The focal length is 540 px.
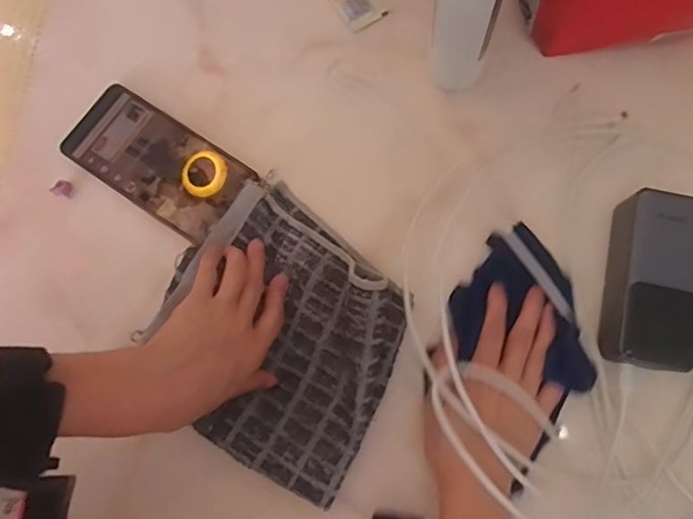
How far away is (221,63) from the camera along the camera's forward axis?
19.58 inches

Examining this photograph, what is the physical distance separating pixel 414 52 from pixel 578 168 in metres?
0.178

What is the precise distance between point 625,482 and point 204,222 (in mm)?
384

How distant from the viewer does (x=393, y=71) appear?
46.8 centimetres

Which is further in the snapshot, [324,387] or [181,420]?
[324,387]

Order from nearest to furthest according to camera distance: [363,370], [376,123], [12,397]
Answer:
[12,397], [363,370], [376,123]

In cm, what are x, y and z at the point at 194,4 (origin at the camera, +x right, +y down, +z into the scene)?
(-14.5, -24.4, 50.8)

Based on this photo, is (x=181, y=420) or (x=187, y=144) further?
(x=187, y=144)

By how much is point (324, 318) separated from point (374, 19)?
0.923 feet

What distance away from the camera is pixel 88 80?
1.623 feet

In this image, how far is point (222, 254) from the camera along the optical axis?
1.410ft

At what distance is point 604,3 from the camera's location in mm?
380

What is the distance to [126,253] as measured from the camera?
1.554 feet

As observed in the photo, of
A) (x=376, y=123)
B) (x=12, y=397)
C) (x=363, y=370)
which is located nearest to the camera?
(x=12, y=397)

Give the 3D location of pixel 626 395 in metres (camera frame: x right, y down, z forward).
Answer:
(0.208, 0.100, 0.391)

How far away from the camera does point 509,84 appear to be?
45.7cm

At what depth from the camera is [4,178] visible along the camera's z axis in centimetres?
49.4

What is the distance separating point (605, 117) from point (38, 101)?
50.3 centimetres

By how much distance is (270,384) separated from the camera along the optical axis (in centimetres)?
42.4

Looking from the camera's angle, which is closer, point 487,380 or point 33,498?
point 33,498

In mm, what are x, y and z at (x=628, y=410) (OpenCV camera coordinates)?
(208, 111, 390)

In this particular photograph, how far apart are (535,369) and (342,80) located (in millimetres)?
294

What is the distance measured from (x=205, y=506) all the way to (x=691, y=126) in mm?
506
